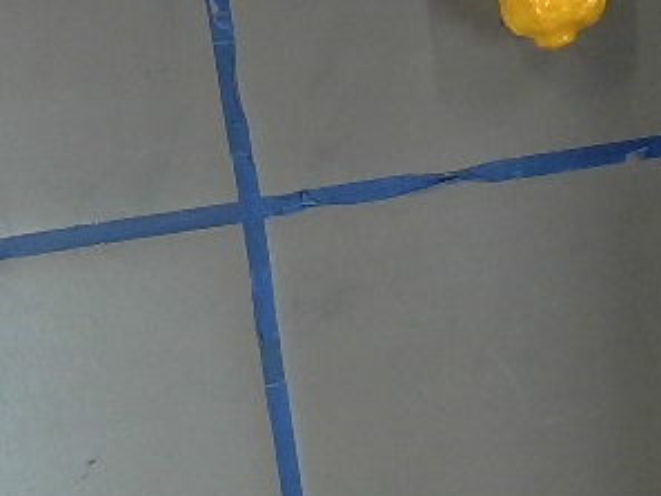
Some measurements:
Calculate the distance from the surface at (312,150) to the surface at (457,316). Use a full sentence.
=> As the crow flies, the surface at (312,150) to the surface at (457,316) is 10.4 cm.
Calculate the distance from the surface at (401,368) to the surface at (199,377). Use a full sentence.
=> As the crow flies, the surface at (401,368) to the surface at (199,377) is 9.6 cm.
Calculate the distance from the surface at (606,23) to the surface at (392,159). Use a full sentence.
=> As the crow flies, the surface at (606,23) to the surface at (392,159) is 11.2 cm.
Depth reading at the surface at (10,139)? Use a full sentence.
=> Along the camera's viewing axis, the surface at (10,139) is 45.5 cm out.
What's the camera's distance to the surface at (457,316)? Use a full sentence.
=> From the viewpoint of this photo, the surface at (457,316) is 48.9 cm away.
